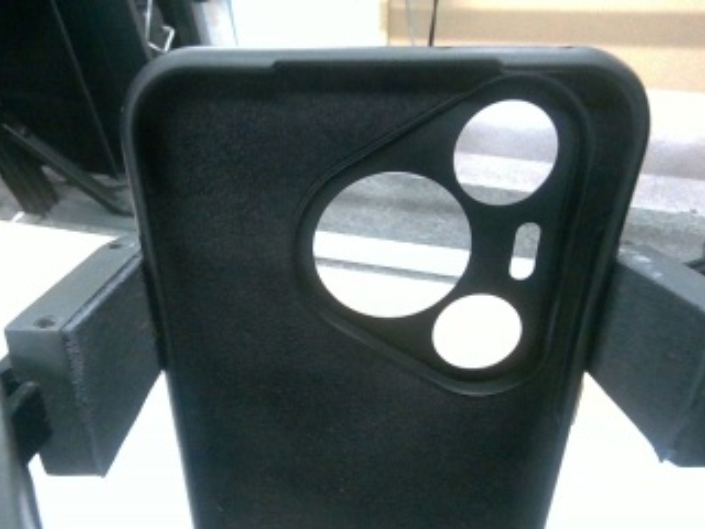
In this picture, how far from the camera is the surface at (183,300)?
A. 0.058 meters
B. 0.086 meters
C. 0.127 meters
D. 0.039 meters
B.
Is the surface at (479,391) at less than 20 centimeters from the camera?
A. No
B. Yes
B.
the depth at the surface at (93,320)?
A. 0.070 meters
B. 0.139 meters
A.
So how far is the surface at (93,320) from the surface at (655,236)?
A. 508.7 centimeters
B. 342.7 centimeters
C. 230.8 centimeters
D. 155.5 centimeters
D.
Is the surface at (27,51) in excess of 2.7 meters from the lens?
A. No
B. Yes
A.
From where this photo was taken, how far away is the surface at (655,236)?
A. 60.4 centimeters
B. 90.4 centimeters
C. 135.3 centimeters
C.
